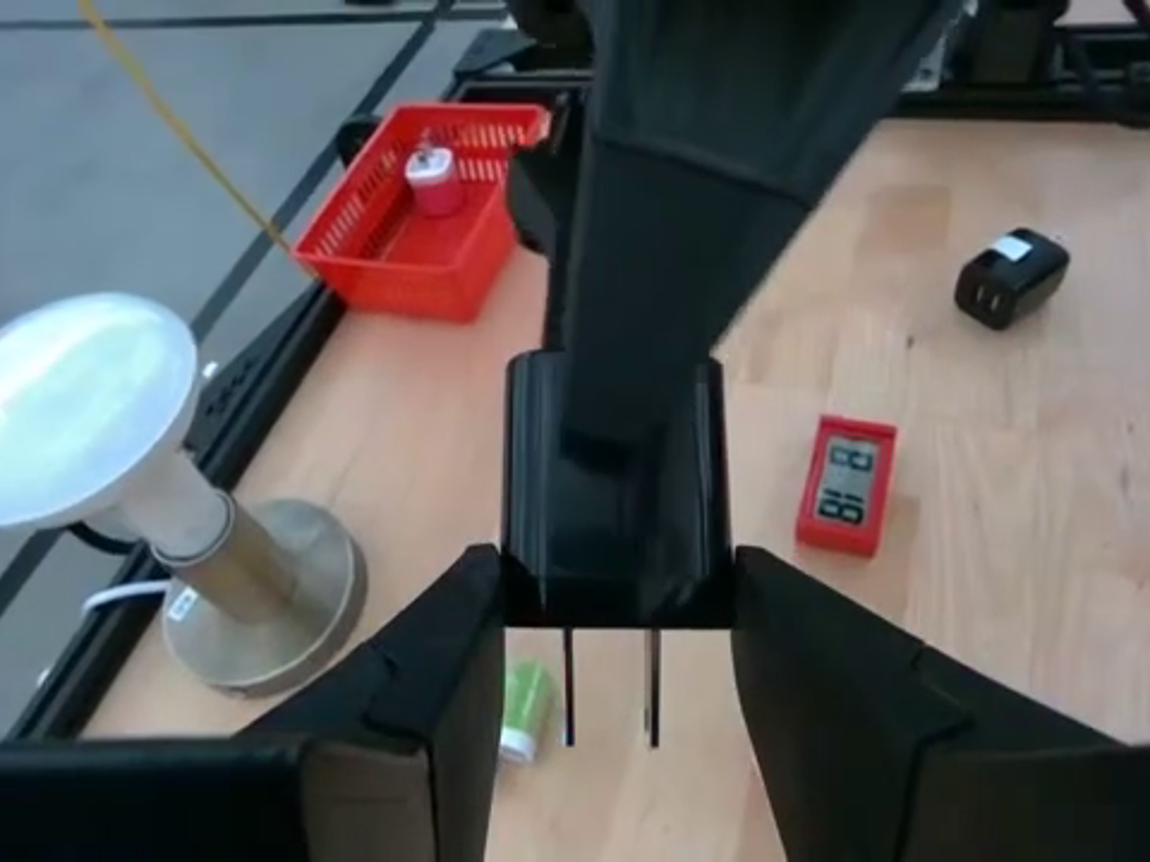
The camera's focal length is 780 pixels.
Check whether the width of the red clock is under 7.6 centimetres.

Yes

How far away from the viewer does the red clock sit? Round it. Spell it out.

Thirty-four centimetres

